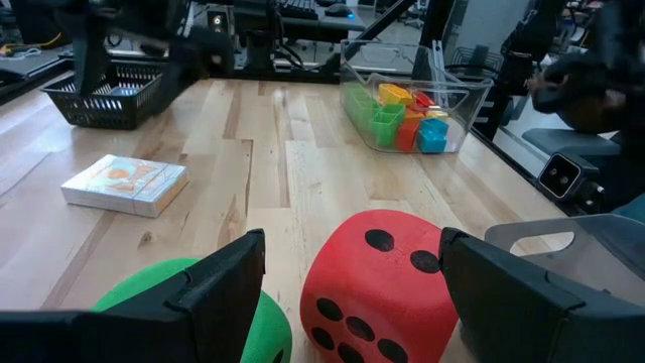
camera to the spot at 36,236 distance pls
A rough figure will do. 27 cm.
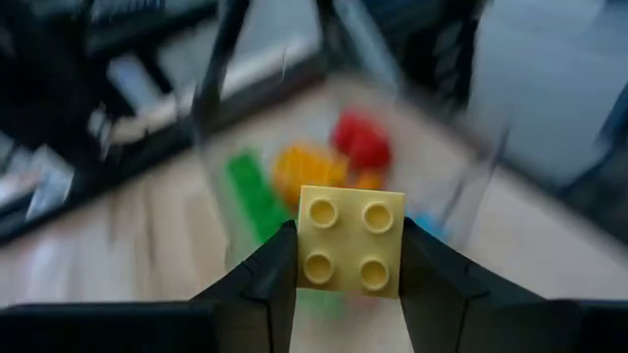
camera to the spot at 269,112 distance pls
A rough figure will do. 43 cm.
